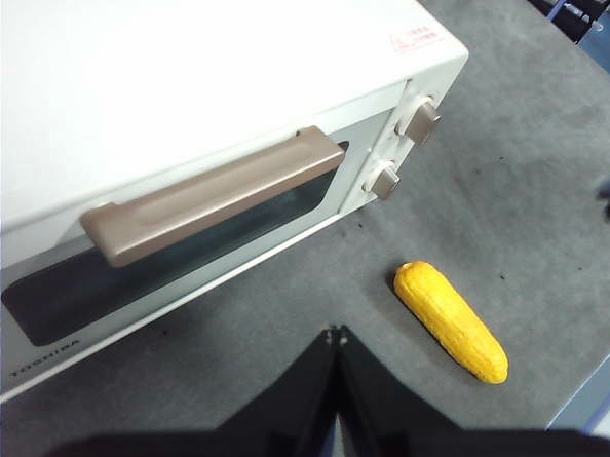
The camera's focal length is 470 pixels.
what depth is the oven located at [205, 83] at
Use cm. Just the number.
24.8
Please state the horizontal and vertical adjustment that aligns the gripper's axis with the oven located at [205, 83]. Use cm.
7.0 left; 6.5 up
Along the line the hand is pointing, how far ahead of the fingertips does the corn located at [451, 320] lie in cm? Just the number.
27.4
sideways offset the corn located at [451, 320] vs gripper
Use cm.
10.5 right
